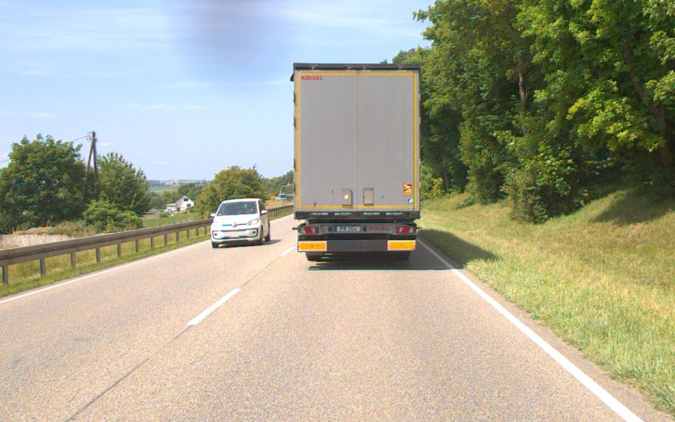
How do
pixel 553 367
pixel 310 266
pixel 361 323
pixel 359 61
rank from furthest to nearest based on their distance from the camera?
pixel 310 266 > pixel 359 61 > pixel 361 323 > pixel 553 367

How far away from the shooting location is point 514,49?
36.0 metres

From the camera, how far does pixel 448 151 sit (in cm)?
7685

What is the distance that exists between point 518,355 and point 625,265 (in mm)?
10954

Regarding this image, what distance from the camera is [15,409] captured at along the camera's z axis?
6517 mm

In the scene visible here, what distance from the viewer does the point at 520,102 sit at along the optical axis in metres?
45.7

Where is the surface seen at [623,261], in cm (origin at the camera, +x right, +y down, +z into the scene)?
(624, 106, 1894)

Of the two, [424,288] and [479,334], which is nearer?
[479,334]

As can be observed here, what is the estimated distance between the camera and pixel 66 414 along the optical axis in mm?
6351

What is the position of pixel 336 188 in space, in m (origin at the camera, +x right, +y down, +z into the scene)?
(-0.02, -0.42, 17.07)

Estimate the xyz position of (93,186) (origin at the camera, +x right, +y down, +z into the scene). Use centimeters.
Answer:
(-2005, -196, 7373)

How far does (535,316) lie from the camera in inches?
430

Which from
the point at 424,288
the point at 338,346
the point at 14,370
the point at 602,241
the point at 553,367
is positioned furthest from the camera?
the point at 602,241

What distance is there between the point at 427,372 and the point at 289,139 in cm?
990

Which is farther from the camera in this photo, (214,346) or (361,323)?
(361,323)

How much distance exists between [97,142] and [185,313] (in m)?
66.0

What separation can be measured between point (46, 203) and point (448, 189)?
111 ft

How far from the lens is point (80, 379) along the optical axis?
7.58 metres

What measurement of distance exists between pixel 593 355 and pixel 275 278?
885 centimetres

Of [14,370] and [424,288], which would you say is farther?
[424,288]

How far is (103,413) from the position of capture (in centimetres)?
629

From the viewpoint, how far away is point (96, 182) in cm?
7481

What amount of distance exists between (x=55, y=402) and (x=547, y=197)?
1231 inches
